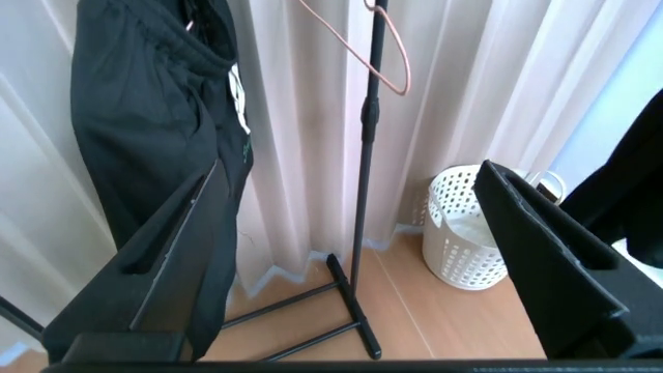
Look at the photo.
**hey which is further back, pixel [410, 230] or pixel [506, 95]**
pixel [410, 230]

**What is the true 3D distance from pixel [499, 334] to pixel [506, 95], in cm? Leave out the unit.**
80.1

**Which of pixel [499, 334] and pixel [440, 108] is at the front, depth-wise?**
pixel [440, 108]

